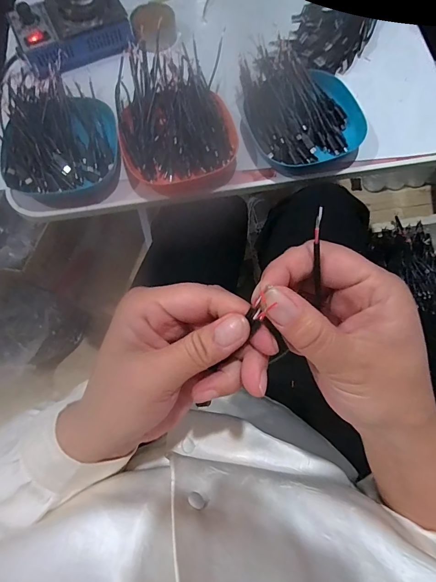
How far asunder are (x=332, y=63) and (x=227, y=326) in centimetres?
46.9

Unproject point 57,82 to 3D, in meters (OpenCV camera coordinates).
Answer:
(-0.206, -0.267, 0.446)

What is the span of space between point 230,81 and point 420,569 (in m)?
0.542

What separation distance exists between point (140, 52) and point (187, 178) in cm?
17.1

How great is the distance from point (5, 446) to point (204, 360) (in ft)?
0.536

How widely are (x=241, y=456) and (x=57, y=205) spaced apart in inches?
13.50

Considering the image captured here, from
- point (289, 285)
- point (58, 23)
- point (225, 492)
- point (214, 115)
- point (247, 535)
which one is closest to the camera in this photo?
point (289, 285)

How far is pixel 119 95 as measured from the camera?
1.433ft

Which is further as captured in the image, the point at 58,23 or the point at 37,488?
the point at 58,23

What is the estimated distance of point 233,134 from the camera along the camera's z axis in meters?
0.426

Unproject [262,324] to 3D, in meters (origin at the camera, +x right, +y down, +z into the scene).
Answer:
(0.023, 0.017, 0.178)

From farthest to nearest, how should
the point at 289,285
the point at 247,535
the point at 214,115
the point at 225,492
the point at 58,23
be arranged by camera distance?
the point at 58,23 → the point at 214,115 → the point at 225,492 → the point at 247,535 → the point at 289,285

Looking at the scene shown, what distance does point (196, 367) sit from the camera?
179mm

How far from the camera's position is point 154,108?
0.439m

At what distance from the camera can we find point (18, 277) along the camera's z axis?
0.756 m

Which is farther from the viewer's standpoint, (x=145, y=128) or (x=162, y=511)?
(x=145, y=128)

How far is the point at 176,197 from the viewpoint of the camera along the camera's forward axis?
435mm

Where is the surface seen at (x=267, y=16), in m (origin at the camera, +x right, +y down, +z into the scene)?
(0.078, -0.429, 0.545)

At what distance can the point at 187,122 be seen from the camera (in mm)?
436

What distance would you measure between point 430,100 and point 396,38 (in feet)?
0.387

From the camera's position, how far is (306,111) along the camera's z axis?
1.453 ft

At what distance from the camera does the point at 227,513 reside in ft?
0.679

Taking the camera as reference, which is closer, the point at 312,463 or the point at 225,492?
the point at 225,492
